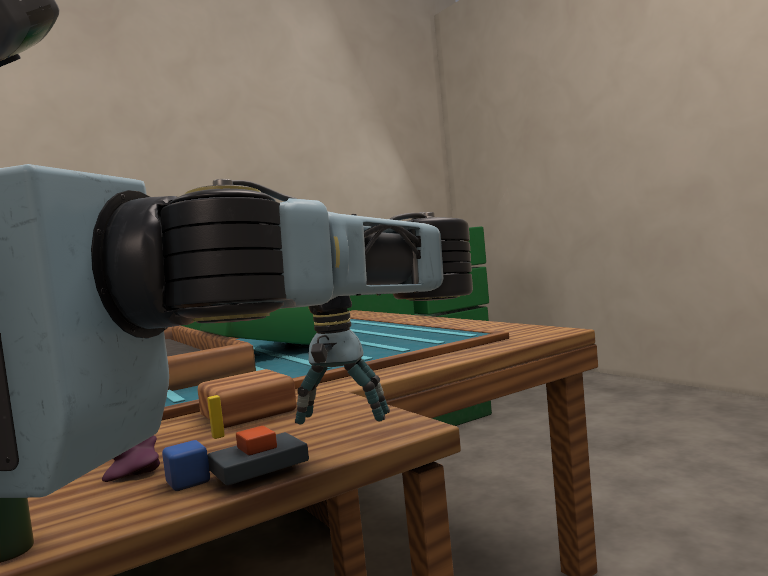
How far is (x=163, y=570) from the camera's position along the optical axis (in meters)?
2.368

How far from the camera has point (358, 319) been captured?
8.915 feet

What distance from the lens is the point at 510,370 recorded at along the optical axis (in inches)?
69.59

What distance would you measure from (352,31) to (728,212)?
11.481 ft

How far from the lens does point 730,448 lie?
3011 millimetres

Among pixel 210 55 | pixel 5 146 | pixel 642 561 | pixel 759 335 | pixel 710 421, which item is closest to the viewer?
pixel 642 561

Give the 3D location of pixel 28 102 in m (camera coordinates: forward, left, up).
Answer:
(4.055, 2.421, 1.263)

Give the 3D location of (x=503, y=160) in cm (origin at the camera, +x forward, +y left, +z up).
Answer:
(538.1, -108.0, 115.2)

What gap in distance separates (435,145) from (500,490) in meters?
3.951

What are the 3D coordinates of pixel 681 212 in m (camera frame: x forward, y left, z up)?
(4.058, -2.027, 0.514)

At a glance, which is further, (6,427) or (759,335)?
(759,335)

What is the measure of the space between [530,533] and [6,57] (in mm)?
2372

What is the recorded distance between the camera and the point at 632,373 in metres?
4.536

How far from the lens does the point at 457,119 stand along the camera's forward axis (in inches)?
229.36

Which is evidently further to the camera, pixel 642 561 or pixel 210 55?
pixel 210 55

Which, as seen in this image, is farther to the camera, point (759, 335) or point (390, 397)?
point (759, 335)

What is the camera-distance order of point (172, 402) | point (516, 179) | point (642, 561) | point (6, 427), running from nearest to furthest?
point (6, 427), point (172, 402), point (642, 561), point (516, 179)

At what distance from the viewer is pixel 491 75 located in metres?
5.374

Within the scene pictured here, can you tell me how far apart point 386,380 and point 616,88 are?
3.689m

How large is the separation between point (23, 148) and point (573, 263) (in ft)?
13.614

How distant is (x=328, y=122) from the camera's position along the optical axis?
529.8 cm

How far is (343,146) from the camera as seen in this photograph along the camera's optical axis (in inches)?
211.91

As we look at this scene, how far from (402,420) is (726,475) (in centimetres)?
223.2
